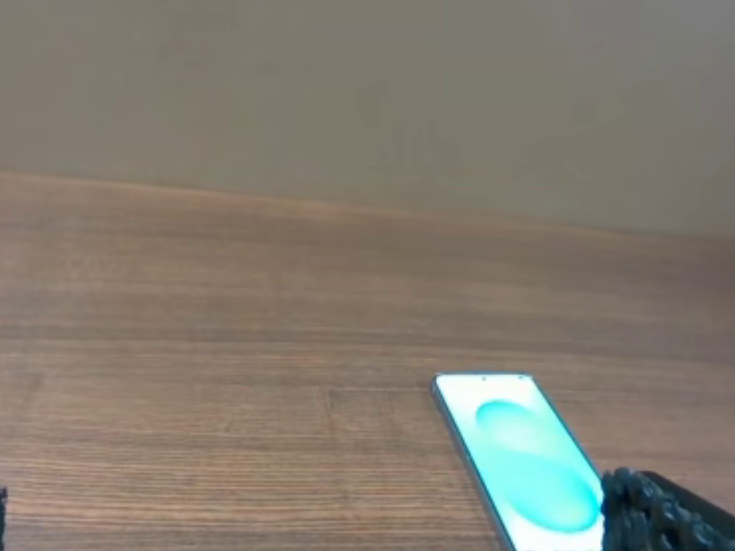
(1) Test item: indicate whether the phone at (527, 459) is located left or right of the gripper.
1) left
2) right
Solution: 2
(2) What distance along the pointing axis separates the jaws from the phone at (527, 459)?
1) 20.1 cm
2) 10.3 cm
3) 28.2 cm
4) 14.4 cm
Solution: 1
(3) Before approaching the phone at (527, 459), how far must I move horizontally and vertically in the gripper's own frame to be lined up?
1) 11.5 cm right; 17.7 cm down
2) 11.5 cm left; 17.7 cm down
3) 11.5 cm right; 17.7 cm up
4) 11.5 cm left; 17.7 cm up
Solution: 1
